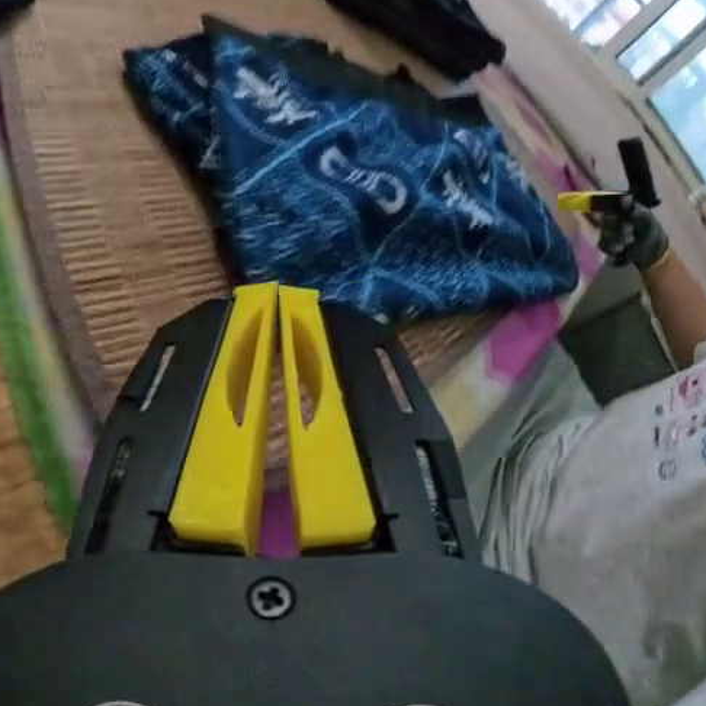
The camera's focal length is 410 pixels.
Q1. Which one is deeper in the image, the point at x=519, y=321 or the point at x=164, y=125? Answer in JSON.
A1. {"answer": "point at x=519, y=321"}

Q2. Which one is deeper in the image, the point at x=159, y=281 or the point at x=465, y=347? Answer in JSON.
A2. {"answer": "point at x=465, y=347"}

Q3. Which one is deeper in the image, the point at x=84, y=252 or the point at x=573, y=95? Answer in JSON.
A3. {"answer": "point at x=573, y=95"}

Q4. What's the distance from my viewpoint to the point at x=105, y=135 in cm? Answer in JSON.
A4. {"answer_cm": 25.1}

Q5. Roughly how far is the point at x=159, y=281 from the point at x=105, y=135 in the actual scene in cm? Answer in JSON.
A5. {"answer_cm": 13.9}

